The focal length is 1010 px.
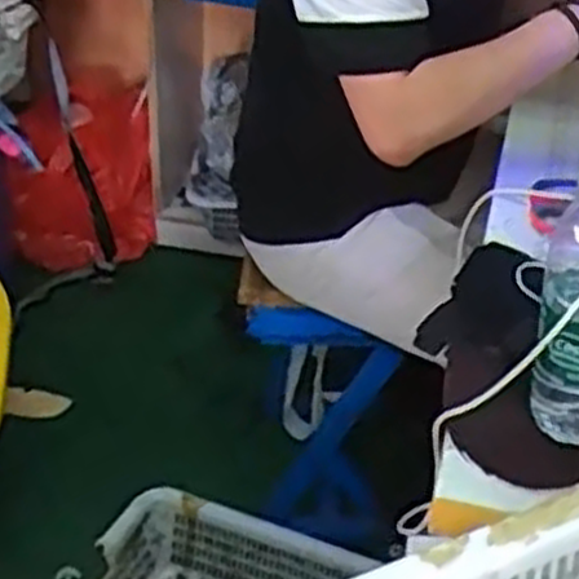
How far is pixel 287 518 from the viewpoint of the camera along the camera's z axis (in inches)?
59.68

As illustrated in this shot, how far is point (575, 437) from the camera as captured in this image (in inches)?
30.02

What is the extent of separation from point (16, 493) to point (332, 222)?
30.22 inches

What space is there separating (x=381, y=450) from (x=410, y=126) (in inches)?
24.06

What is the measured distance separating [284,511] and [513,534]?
40.34 inches

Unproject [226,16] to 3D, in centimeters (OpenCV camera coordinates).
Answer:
(-11.2, -48.2, 176.8)

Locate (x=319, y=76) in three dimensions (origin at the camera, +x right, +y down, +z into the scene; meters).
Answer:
(0.032, -0.228, 1.076)

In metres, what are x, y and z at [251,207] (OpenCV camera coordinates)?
(-0.047, -0.103, 1.269)

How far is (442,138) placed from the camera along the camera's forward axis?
1.015 meters

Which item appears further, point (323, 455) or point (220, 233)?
point (220, 233)

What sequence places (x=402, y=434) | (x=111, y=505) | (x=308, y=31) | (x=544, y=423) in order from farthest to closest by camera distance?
(x=111, y=505) > (x=402, y=434) > (x=308, y=31) > (x=544, y=423)

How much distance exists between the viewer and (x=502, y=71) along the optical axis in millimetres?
979

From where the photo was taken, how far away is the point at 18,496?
5.460ft

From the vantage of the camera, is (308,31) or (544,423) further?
(308,31)

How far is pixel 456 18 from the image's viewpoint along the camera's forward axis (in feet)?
3.618

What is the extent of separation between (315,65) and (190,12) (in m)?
0.738

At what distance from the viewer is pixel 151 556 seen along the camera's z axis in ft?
4.919

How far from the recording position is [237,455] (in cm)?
169.3

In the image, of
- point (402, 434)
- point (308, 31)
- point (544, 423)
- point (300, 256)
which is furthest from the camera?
point (402, 434)

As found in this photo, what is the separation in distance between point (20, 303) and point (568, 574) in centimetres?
146.5

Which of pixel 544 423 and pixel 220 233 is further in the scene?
pixel 220 233

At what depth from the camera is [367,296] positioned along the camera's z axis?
1213 mm

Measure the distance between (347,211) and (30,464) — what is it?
2.525ft
